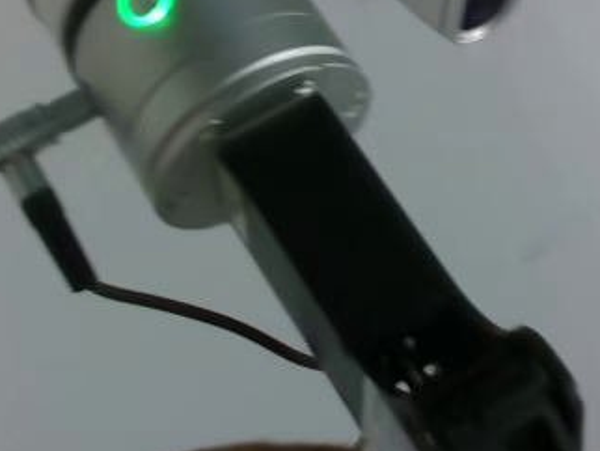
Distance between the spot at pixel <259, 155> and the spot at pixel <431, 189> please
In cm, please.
Approx. 50.3 cm.
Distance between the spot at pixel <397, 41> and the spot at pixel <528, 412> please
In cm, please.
Approx. 52.5 cm.
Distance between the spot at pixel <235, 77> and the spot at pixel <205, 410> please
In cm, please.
Approx. 57.7 cm.
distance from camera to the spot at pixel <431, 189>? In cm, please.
Approx. 71.0 cm.
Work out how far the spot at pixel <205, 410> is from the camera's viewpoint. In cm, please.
Approx. 77.0 cm.
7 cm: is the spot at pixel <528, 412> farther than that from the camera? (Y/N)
Y.
